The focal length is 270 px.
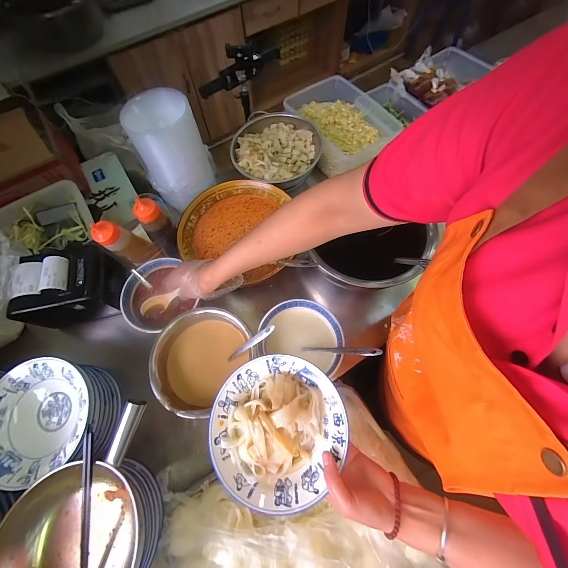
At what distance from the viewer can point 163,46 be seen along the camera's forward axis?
51.01 inches

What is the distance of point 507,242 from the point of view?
0.672 ft

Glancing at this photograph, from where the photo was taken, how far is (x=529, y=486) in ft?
0.618

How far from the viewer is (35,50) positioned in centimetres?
116.3

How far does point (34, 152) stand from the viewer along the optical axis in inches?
32.23

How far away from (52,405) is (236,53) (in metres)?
0.997

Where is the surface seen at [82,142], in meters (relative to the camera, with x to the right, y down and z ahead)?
(-0.812, -0.569, 1.069)

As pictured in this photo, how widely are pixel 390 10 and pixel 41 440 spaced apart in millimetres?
2968

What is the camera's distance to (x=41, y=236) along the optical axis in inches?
35.22

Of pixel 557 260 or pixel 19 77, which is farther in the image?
pixel 19 77

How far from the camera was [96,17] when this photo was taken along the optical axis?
1.199 m

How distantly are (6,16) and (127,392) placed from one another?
1.544 meters

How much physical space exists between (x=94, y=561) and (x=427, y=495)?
0.497m

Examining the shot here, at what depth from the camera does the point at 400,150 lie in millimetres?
275

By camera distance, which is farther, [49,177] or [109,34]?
[109,34]

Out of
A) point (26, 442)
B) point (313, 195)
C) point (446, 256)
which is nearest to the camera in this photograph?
point (446, 256)

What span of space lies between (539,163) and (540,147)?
1.0cm

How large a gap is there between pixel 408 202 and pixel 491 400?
0.634 feet

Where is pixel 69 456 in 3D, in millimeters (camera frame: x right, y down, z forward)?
(-345, 277, 436)

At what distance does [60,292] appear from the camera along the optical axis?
56.7cm

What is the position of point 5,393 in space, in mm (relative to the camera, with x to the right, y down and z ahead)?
(-501, 196, 482)

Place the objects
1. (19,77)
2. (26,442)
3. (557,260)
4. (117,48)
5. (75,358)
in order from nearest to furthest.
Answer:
(557,260) → (26,442) → (75,358) → (19,77) → (117,48)

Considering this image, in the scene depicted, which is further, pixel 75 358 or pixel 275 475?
pixel 75 358
